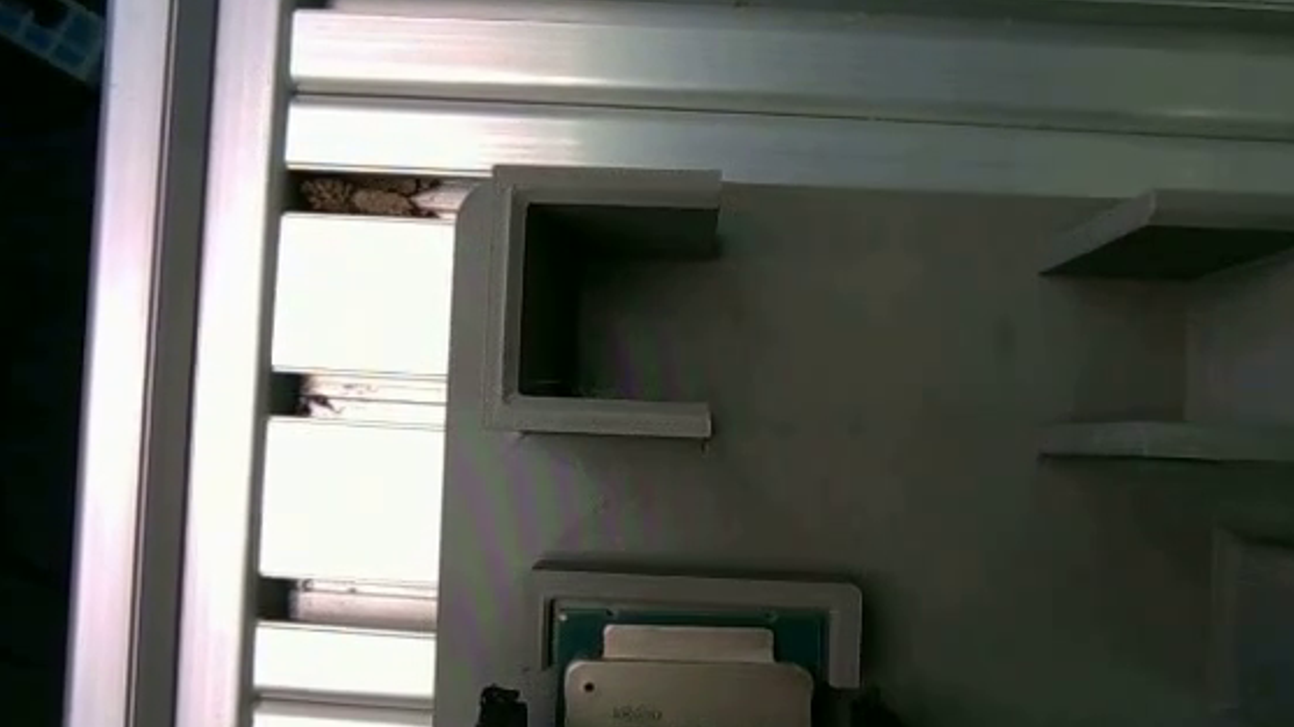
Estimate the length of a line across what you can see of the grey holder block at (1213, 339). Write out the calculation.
Physical span ≈ 3.7 cm
Edges: (1210, 457), (1218, 195)
Apparent span = √((1218 - 1210)² + (457 - 195)²) = 262 px
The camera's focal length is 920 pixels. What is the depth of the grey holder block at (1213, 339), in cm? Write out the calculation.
Depth = focal length · physical span / apparent span = 920 · 3.7 / 262 = 13.0 cm
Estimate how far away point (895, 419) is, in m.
0.168
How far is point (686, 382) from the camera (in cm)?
17.0
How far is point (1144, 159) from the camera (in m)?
0.174
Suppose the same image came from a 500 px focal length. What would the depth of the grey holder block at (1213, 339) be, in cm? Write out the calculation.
Depth = focal length · physical span / apparent span = 500 · 3.7 / 262 = 7.1 cm
